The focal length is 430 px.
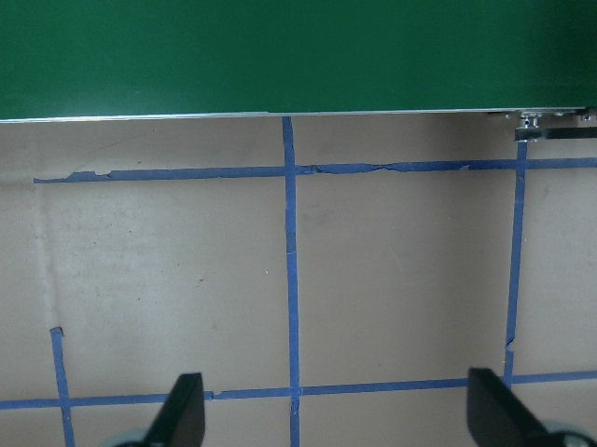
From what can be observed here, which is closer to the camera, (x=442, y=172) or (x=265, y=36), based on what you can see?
(x=265, y=36)

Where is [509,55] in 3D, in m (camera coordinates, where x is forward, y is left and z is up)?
(0.360, -0.174, 0.140)

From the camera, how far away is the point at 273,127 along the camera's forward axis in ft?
1.41

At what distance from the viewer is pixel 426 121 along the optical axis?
0.44 m

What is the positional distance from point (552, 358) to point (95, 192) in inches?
20.76

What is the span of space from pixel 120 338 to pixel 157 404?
0.09m

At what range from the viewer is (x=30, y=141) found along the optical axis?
41.9 centimetres

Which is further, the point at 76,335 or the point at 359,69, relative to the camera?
the point at 76,335

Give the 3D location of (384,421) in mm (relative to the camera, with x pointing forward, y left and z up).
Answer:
(489, -93, -226)

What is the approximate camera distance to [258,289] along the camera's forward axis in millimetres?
456

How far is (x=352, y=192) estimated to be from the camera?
1.458ft

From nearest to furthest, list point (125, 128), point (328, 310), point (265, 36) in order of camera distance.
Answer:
point (265, 36), point (125, 128), point (328, 310)

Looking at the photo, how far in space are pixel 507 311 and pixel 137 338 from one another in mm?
403

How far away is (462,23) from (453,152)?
130 millimetres

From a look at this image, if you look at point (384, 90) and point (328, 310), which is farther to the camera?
point (328, 310)

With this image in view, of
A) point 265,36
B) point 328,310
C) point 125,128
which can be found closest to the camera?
point 265,36

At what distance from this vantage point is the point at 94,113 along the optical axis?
1.140 feet

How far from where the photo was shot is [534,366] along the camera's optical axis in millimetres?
488

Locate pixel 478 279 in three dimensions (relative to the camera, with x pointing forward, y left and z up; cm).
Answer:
(46.8, -19.0, -6.2)

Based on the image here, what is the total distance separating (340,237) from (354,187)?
2.12 inches

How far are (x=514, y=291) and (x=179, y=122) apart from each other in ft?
1.30

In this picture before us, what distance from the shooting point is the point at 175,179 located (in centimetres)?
43.2

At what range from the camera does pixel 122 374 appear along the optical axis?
0.46m
